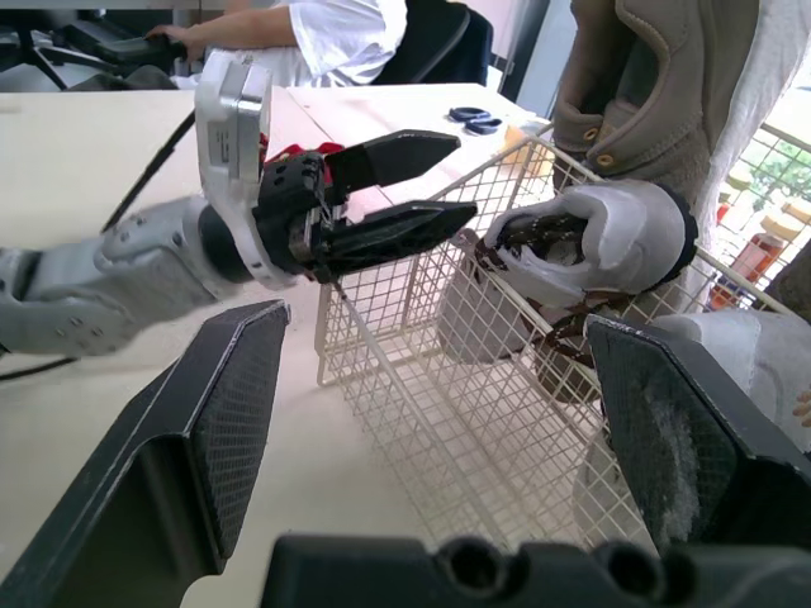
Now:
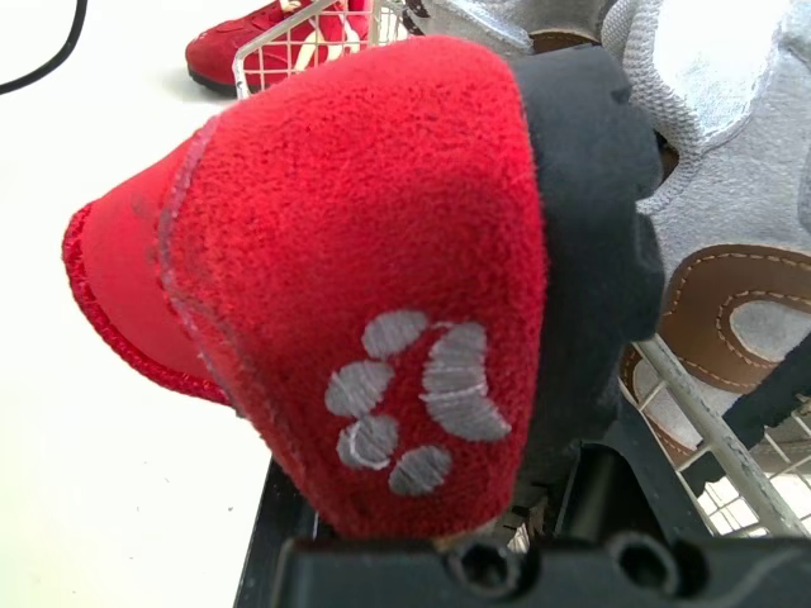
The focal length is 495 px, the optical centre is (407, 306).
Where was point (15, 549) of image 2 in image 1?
out of view
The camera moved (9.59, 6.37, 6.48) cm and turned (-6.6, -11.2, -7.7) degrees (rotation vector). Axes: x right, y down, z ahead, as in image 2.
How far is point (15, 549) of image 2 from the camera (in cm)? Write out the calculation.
Match in image 1: out of view, so can't triangulate
Depth ≈ 18.4 cm
